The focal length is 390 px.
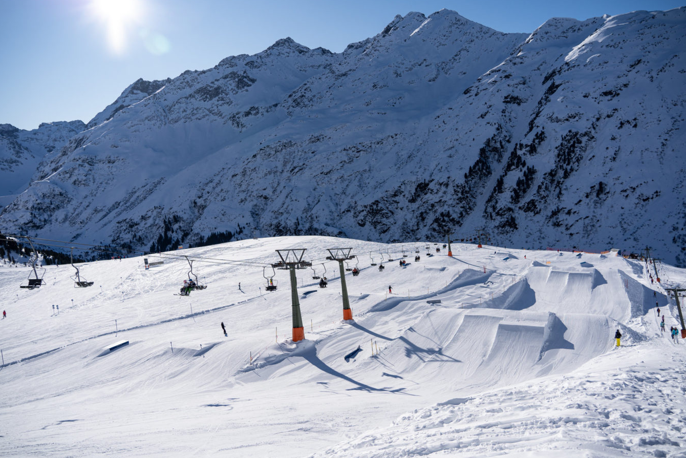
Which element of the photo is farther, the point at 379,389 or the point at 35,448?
the point at 379,389

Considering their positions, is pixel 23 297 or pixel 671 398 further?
pixel 23 297

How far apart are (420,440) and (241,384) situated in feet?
67.5

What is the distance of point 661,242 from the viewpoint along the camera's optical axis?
76.7 meters

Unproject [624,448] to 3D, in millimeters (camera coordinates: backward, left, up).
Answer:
(-7733, -5701, -4446)

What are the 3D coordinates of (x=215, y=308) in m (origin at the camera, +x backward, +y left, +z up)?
(-47.03, 15.57, -9.76)

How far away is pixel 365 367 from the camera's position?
96.2 feet

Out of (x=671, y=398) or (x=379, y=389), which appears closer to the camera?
(x=671, y=398)

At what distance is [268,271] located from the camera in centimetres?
6014

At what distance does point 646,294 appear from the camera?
4209 cm

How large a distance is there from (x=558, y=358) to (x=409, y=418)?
16700 mm

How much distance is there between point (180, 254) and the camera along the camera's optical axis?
77.6m

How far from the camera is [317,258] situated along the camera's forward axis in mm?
64204

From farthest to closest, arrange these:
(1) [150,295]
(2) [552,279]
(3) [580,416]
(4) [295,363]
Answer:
(1) [150,295] → (2) [552,279] → (4) [295,363] → (3) [580,416]

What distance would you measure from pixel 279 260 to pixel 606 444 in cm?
5876

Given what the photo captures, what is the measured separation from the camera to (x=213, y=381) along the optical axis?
28.8 m

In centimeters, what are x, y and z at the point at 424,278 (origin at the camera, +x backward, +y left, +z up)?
(-4897, -1033, -636)

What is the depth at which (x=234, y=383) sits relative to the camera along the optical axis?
28295 mm

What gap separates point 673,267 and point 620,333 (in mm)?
49146

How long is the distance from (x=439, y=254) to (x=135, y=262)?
189 ft

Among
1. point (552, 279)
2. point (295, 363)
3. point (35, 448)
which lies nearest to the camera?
point (35, 448)

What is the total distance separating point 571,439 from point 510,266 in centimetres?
4758

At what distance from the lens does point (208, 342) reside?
3446 cm
